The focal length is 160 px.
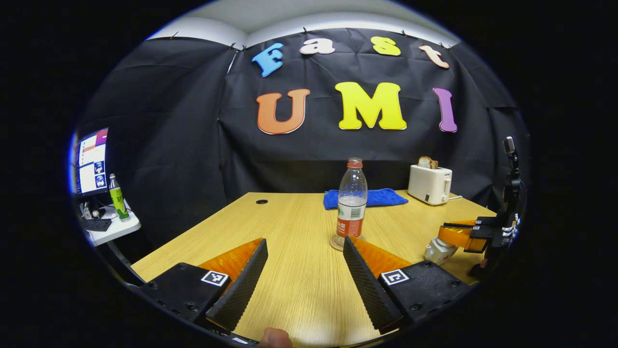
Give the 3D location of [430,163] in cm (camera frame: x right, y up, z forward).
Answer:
(50.3, 5.7, 47.5)

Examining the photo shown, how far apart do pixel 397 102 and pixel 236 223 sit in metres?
0.876

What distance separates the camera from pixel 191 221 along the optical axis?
575 millimetres

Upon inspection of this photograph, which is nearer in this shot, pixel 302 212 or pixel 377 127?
pixel 302 212

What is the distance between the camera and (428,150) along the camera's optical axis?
56.3cm

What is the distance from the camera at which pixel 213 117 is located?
677 millimetres

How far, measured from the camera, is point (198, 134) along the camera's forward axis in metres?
0.609

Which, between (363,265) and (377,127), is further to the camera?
(377,127)

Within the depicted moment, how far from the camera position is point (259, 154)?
2.411ft

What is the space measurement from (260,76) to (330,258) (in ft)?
3.445

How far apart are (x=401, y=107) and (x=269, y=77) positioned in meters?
0.760

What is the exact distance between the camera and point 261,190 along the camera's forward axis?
0.790 meters

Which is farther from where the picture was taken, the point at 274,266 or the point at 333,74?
the point at 333,74

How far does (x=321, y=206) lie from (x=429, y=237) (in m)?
0.393

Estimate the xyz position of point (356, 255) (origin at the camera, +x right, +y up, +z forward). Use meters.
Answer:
(0.039, -0.072, 0.103)

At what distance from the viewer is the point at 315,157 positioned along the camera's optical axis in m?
0.688

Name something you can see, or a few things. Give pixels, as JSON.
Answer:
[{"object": "teapot", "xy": [437, 250]}, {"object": "water bottle", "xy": [351, 203]}]

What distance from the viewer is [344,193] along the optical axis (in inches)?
11.11
